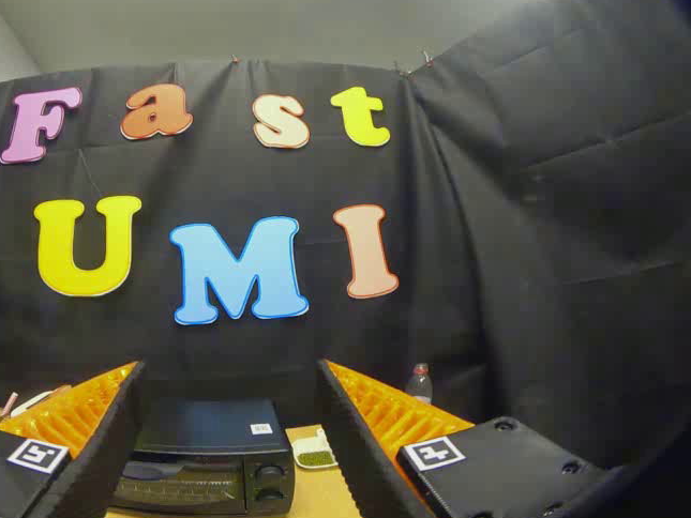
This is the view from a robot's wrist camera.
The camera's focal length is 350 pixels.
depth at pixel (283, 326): 84.9 centimetres
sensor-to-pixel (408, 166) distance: 109.4 centimetres
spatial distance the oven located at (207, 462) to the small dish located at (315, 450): 39.9 centimetres
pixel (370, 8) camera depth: 192.7 centimetres
